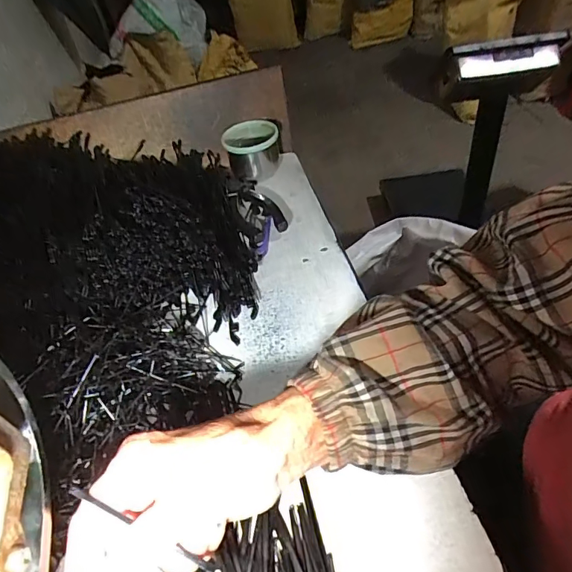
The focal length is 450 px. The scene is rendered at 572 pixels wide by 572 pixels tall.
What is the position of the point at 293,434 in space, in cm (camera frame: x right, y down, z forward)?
(0.4, 8.3, 25.0)

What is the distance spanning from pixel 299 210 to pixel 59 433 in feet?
1.081

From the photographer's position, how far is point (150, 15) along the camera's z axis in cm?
226.1

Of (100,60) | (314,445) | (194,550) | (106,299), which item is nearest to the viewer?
(194,550)

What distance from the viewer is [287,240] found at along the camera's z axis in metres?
0.482

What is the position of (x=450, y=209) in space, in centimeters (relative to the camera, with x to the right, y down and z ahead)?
(64.7, -30.1, 176.6)

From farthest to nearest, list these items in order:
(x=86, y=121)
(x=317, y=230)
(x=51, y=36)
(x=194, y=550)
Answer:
(x=51, y=36)
(x=86, y=121)
(x=317, y=230)
(x=194, y=550)

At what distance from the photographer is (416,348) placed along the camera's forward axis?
0.266m

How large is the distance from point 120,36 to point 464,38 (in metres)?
1.648

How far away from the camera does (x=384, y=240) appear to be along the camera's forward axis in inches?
34.68

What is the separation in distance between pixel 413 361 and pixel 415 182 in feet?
5.131

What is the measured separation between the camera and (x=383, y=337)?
272 millimetres

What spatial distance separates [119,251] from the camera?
39.0 cm

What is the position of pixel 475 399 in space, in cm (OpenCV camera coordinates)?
(11.7, 7.0, 27.7)

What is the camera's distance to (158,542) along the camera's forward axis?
9.01 inches

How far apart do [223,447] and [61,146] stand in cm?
48.1

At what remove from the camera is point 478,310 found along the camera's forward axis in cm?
29.2

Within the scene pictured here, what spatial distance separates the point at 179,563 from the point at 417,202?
1672mm

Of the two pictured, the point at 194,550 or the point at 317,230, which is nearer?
the point at 194,550

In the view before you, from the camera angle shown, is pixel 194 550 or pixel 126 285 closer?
pixel 194 550

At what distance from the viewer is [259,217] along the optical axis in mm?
517

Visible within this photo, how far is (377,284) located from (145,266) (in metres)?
0.620

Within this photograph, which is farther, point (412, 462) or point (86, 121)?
point (86, 121)
